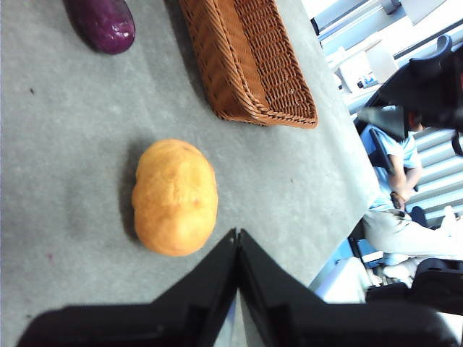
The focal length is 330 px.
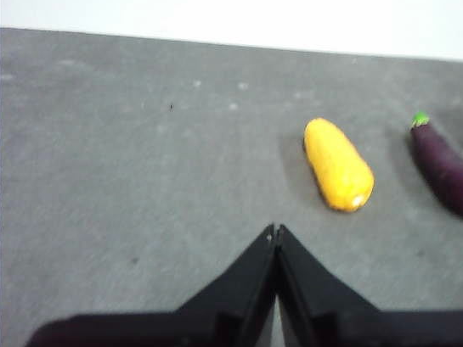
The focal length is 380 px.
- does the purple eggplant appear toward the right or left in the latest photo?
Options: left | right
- right
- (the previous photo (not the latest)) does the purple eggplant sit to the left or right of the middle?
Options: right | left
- left
